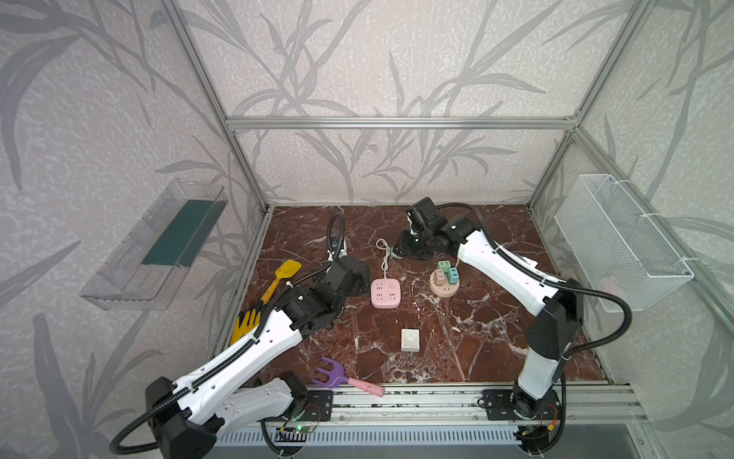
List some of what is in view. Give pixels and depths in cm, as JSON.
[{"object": "white USB charger plug", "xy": [410, 339], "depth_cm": 84.4}, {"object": "aluminium frame", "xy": [233, 124], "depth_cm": 95.7}, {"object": "purple pink garden fork", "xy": [336, 379], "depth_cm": 78.0}, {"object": "yellow toy shovel", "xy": [284, 270], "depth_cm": 101.5}, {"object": "aluminium base rail", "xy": [583, 407], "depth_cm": 76.7}]
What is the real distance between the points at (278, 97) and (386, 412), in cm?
99.5
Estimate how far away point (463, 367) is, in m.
0.821
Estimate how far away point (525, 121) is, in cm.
97.3
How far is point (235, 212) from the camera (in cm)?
107.0
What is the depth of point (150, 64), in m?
0.687
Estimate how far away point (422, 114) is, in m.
0.971
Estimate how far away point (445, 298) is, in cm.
95.5
